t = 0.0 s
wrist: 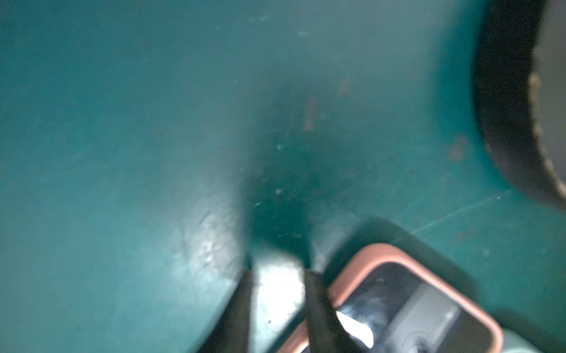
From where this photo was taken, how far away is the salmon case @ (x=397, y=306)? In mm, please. ~91 mm
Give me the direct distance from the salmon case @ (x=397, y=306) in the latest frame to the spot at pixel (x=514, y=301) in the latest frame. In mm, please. ~61 mm
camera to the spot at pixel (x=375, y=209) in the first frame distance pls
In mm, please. ~88 mm
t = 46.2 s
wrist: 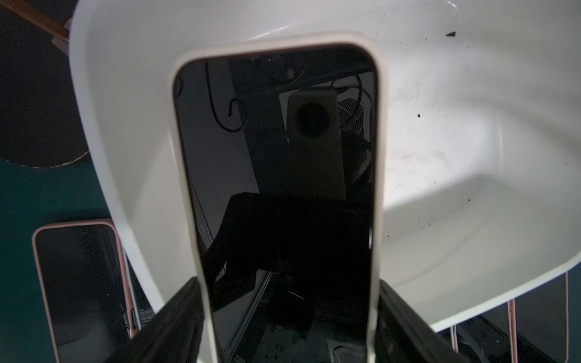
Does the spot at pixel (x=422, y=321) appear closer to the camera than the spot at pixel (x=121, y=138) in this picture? yes
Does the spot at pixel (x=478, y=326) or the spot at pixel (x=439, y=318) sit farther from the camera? the spot at pixel (x=478, y=326)
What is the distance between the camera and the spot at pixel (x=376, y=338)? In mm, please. ~87 mm
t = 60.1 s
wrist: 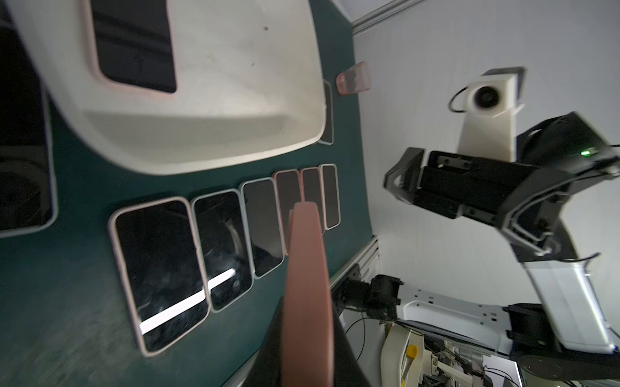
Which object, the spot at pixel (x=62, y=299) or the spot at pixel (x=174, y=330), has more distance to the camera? the spot at pixel (x=174, y=330)
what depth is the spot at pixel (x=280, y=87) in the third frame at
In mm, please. ~422 mm
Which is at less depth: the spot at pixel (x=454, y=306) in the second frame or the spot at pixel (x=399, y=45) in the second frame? the spot at pixel (x=454, y=306) in the second frame
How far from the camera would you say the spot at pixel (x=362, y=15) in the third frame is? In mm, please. ~726 mm
